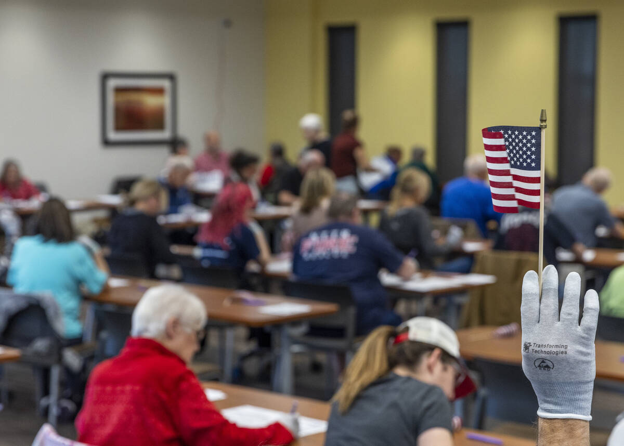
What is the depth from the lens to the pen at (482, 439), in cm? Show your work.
Opposite edges: (465, 434), (503, 443)
Actual size across the line of sight: about 11.7 cm
Size in pixels = sqrt((503 - 465)^2 + (443 - 434)^2) = 39 px
Focal length: about 1840 px
Depth = focal length * actual size / size in pixels = 1840 * 11.7 / 39 = 552.0 cm
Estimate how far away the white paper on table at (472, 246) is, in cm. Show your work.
Opposite edges: (461, 246), (486, 247)
Actual size across the line of sight: about 20.0 cm
Size in pixels = sqrt((486 - 461)^2 + (247 - 246)^2) = 25 px
Depth = focal length * actual size / size in pixels = 1840 * 20.0 / 25 = 1472.0 cm
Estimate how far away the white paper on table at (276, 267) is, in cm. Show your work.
Opposite edges: (265, 267), (291, 266)
Actual size across the line of sight: about 18.3 cm
Size in pixels = sqrt((291 - 265)^2 + (267 - 266)^2) = 26 px
Depth = focal length * actual size / size in pixels = 1840 * 18.3 / 26 = 1295.1 cm
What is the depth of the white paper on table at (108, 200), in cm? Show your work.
Opposite edges: (96, 198), (124, 200)
Actual size across the line of sight: about 34.0 cm
Size in pixels = sqrt((124 - 96)^2 + (200 - 198)^2) = 28 px
Depth = focal length * actual size / size in pixels = 1840 * 34.0 / 28 = 2234.3 cm
